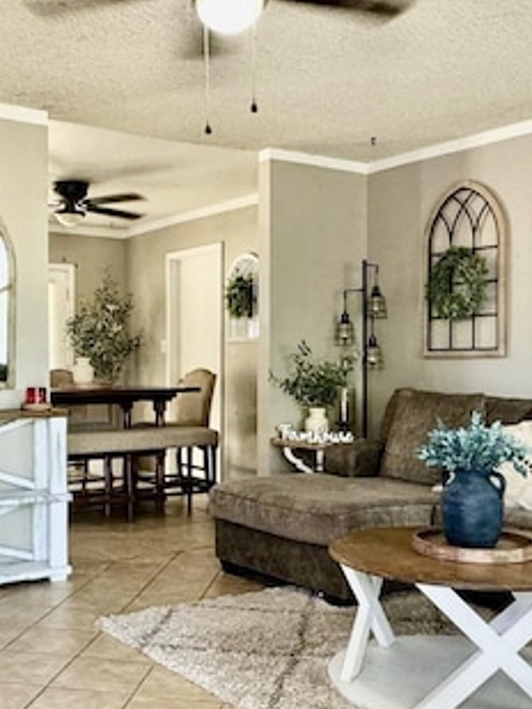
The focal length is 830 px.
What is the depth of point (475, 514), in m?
2.89
